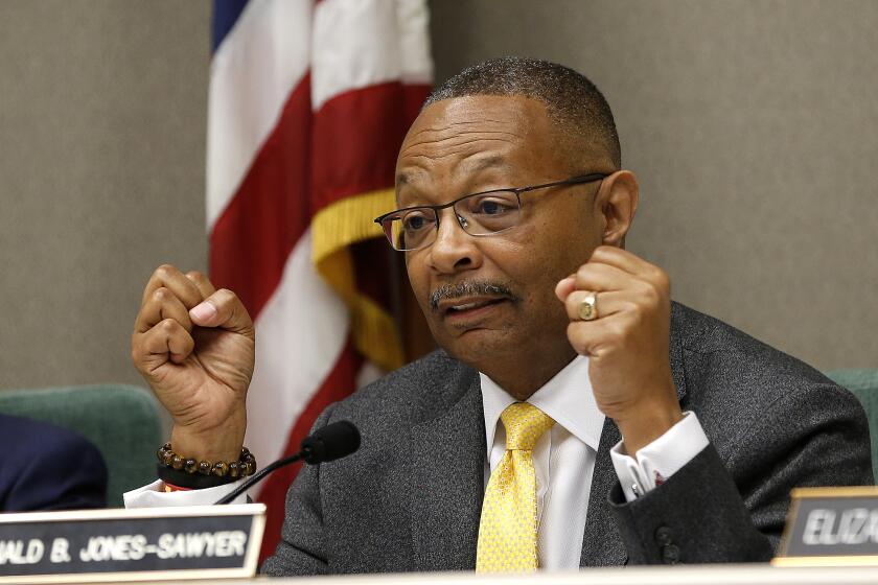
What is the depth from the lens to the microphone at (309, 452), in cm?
356.9
